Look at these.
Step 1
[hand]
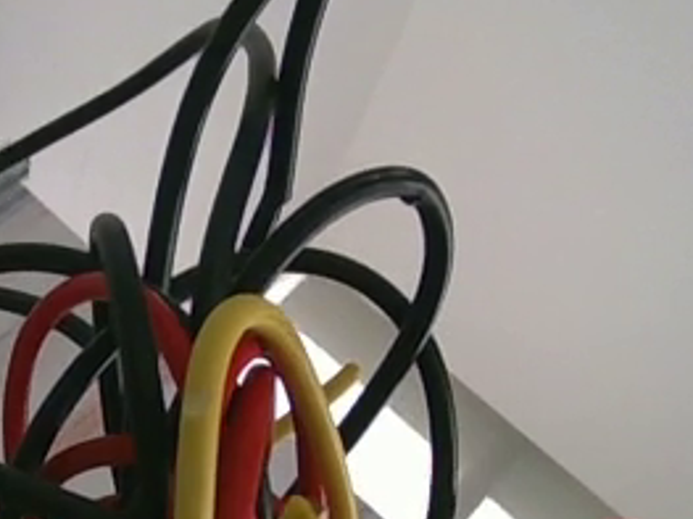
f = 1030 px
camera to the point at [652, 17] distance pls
78.9 centimetres
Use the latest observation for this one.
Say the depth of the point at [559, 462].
112.9 centimetres
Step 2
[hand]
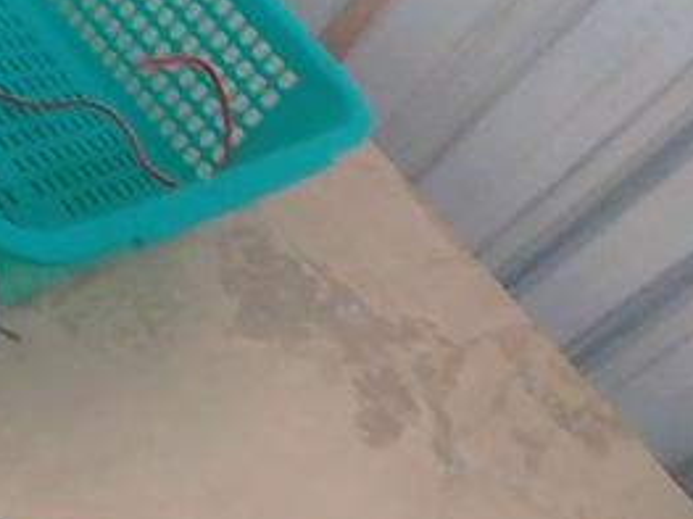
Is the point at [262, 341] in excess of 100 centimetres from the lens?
no
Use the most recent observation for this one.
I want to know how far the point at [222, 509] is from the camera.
44.7 centimetres
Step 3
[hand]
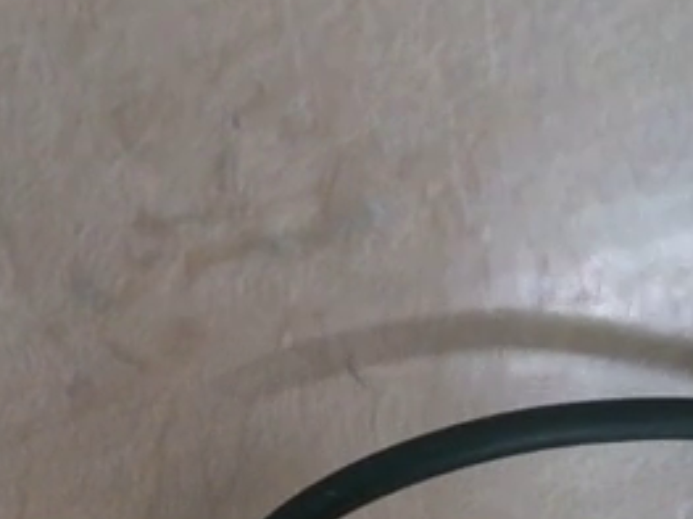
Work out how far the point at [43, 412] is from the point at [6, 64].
2.8 centimetres
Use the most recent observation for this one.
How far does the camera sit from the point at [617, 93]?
8.0 centimetres
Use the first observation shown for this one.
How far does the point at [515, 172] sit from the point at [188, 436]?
87.9 centimetres
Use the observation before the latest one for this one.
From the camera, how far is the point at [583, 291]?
77.0 centimetres
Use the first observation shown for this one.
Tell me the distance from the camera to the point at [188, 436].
7.9 centimetres
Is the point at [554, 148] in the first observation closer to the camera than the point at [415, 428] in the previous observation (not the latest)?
no
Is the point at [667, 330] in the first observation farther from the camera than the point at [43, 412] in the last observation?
yes
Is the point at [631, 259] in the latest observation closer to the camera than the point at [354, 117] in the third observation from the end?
yes
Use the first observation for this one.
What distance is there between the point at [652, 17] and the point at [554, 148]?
14.8 centimetres
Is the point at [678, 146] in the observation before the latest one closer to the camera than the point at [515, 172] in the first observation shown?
yes
